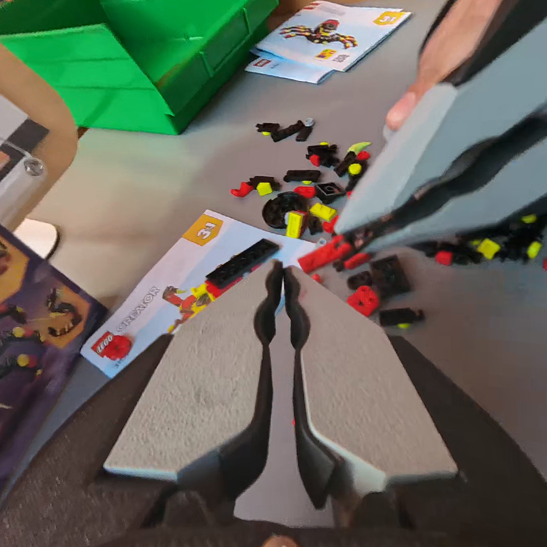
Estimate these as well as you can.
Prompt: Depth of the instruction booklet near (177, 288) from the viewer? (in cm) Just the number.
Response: 25.3

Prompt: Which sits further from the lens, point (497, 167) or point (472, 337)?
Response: point (472, 337)

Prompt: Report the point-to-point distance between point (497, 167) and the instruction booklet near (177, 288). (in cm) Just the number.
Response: 19.3

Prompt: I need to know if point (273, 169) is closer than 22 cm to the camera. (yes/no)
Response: no

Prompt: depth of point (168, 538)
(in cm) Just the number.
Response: 5.0

